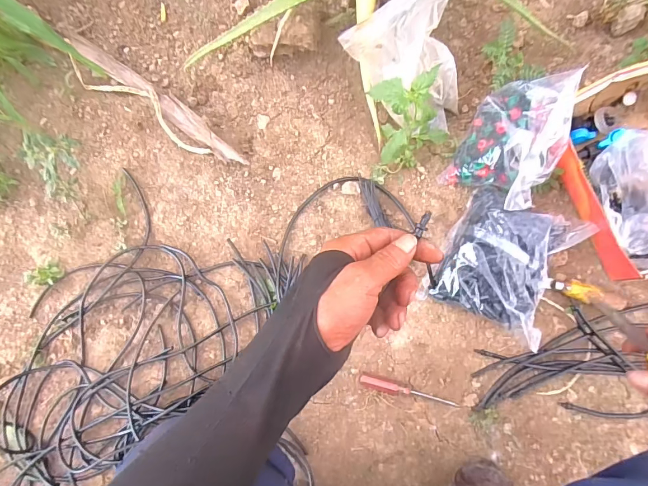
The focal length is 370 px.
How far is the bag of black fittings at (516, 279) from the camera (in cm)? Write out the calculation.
Endpoints: (590, 224), (531, 351)
Real size: about 22.1 cm
Size in the image = sqrt((590 - 531)^2 + (351 - 224)^2) = 140 px
Distance = focal length * real size / size in the image = 370 * 22.1 / 140 = 58.4 cm
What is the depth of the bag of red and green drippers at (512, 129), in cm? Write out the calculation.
Endpoints: (586, 66), (507, 208)
Real size: about 25.5 cm
Size in the image = sqrt((586 - 507)^2 + (208 - 66)^2) = 162 px
Distance = focal length * real size / size in the image = 370 * 25.5 / 162 = 58.2 cm
